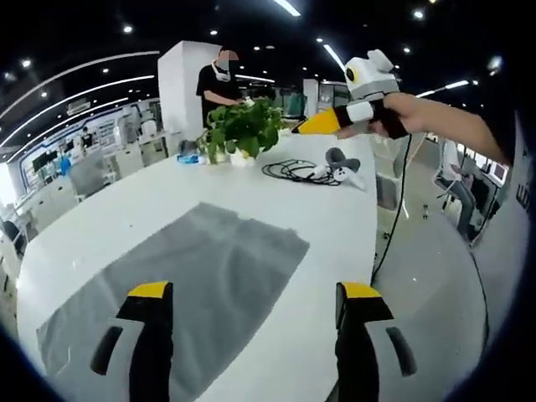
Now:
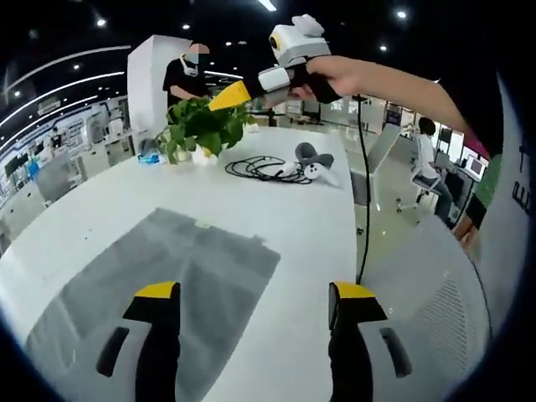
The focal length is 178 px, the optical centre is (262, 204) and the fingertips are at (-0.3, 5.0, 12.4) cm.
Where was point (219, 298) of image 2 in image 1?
[256, 276]
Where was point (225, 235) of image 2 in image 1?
[263, 226]
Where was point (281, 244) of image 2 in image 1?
[311, 236]
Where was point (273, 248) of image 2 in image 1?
[304, 238]
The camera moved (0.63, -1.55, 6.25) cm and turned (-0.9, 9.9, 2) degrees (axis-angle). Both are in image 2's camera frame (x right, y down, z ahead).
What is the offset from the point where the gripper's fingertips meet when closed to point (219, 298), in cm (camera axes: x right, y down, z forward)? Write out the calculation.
Match in image 1: (256, 276)
Lens distortion: too large to triangulate
Estimated depth: about 23.0 cm
Right of the camera: about -6.4 cm
Down from the camera: about 13.9 cm
Offset = (right, down, depth) - fingertips = (-6.4, 13.9, 23.0) - (-0.3, 5.0, 12.4) = (-6.1, 8.9, 10.6) cm
Between the fingers? no
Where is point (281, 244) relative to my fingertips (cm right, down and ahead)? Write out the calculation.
Match in image 1: (311, 236)
Lens distortion: small
With the camera's turn undone = (311, 236) rotated by (0.9, -9.9, -2) degrees = (280, 231)
Disparity in y = 231 - 244 = -13 px
Pixels from centre = 231 - 204 = 27 px
Depth = (focal length * move down - pixels from centre * move ahead) / disparity = (178 * (-1.55) - 27 * 6.25) / (-13) = (-275.9 - 168.75) / (-13) = -444.65 / (-13) = 34.2 cm
Right of the camera: about 3.8 cm
Down from the camera: about 8.0 cm
Offset = (right, down, depth) - fingertips = (3.8, 8.0, 34.2) - (-0.3, 5.0, 12.4) = (4.1, 3.0, 21.8) cm
Between the fingers? no
